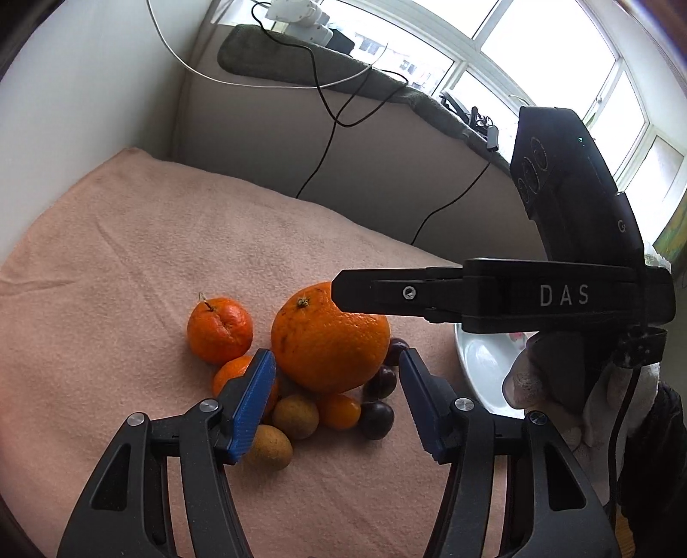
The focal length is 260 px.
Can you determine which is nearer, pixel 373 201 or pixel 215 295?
pixel 215 295

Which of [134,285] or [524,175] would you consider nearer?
[524,175]

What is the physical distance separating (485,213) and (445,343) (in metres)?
0.364

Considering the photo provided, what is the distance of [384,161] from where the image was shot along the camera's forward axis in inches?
15.76

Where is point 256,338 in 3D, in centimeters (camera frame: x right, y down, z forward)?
(-5.6, 3.6, 17.3)

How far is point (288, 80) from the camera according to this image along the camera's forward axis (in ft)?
0.974

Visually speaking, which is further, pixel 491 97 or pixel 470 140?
pixel 491 97

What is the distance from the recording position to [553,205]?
0.304ft

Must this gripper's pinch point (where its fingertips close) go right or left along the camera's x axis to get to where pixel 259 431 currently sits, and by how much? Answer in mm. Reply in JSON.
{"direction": "left", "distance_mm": 39}

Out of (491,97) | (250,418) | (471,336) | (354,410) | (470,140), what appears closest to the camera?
(250,418)

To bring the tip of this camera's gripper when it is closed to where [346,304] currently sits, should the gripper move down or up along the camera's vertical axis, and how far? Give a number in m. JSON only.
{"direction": "up", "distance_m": 0.027}

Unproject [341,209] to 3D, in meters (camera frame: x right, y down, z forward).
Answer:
(0.007, -0.137, 0.461)

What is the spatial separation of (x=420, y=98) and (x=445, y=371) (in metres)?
0.389

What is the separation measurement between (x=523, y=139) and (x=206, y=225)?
248 mm

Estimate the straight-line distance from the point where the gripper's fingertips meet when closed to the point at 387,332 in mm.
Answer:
37

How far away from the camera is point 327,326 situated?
5.40 inches

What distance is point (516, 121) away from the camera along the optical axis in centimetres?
93.9

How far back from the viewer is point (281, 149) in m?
0.378

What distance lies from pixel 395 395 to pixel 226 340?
5.17 inches

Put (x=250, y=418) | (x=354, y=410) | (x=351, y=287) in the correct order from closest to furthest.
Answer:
(x=250, y=418)
(x=351, y=287)
(x=354, y=410)

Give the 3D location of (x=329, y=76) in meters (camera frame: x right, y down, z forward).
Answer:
(-0.013, -0.306, 0.298)

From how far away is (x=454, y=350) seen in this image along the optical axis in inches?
10.12

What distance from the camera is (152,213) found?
193 millimetres

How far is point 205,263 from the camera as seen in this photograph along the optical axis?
189 millimetres

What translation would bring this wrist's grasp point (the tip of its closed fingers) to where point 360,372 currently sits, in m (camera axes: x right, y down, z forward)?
(0.013, 0.013, 0.009)

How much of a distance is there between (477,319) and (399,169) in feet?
1.343

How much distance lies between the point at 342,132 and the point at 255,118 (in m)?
0.140
